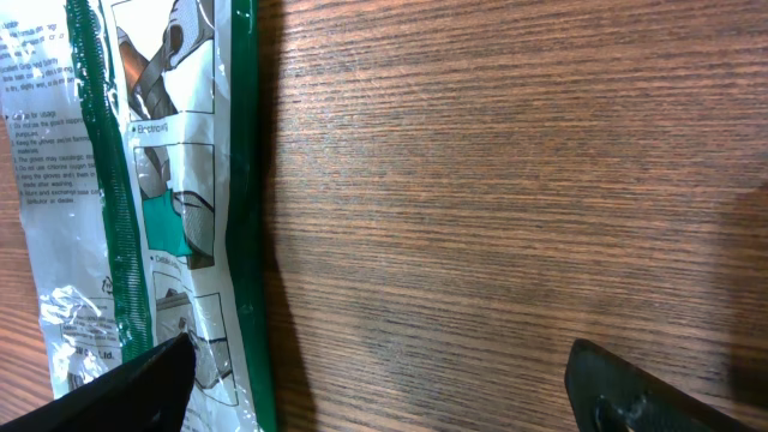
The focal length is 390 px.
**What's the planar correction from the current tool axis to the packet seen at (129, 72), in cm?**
left by 9 and up by 6

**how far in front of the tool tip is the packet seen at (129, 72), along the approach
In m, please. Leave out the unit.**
0.07

